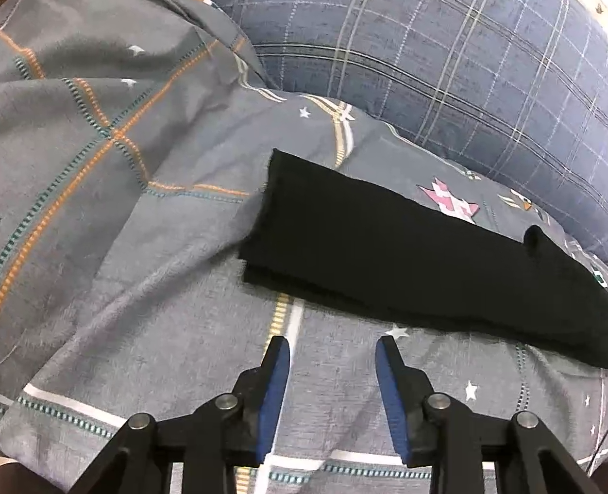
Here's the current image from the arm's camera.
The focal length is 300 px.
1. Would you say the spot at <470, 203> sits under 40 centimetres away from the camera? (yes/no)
Yes
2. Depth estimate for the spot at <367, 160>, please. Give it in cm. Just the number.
30.4
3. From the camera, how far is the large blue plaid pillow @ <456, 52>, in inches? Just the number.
12.9
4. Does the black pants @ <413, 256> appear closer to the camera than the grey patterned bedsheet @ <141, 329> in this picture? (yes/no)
No
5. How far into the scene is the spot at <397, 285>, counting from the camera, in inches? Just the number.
8.0
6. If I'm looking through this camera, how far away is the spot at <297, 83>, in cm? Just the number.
38.6
